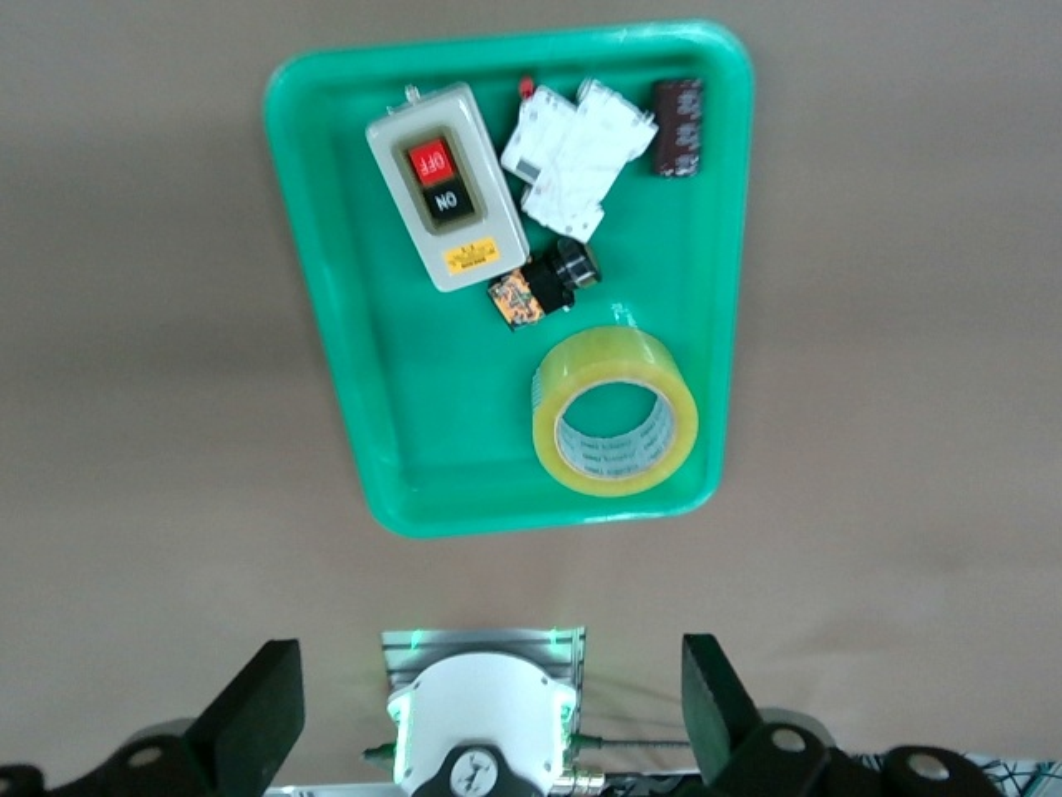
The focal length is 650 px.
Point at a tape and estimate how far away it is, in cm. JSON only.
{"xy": [628, 464], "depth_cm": 46.0}
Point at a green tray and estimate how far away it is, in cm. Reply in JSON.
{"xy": [433, 372], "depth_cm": 45.4}
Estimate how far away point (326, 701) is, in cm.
65.0
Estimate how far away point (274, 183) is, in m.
0.38
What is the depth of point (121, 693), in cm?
63.0
